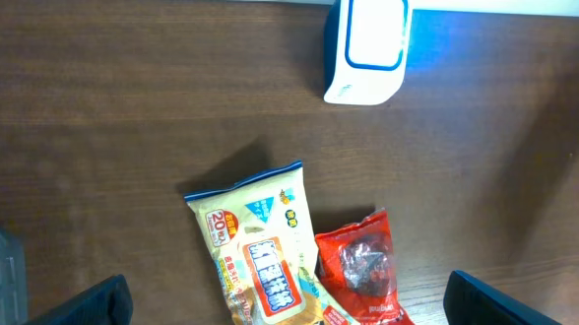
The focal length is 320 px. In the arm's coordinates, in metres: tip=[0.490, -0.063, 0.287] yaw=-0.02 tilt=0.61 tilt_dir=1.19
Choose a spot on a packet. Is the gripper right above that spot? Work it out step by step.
Packet: pixel (290, 318)
Where the gripper would land: (230, 235)
Error right in the picture ~ 0.065 m
Error up in the picture ~ -0.087 m
Picture right, in the arm's axes = (cos(yaw), sin(yaw)) = (cos(-0.02), sin(-0.02)) = (1.000, -0.020)
Picture up, in the arm's axes = (-sin(yaw), cos(yaw)) = (0.020, 1.000)
Move = error right * picture right + error up * picture up = 0.065 * (1.000, -0.020) + (-0.087) * (0.020, 1.000) = (0.063, -0.088) m
Goal = tip + move = (0.490, -0.063) + (0.063, -0.088) = (0.553, -0.151) m
Distance to move = sqrt(0.063**2 + (-0.088)**2) = 0.108 m
Lined up (within 0.02 m)? 0.108 >= 0.02, so no
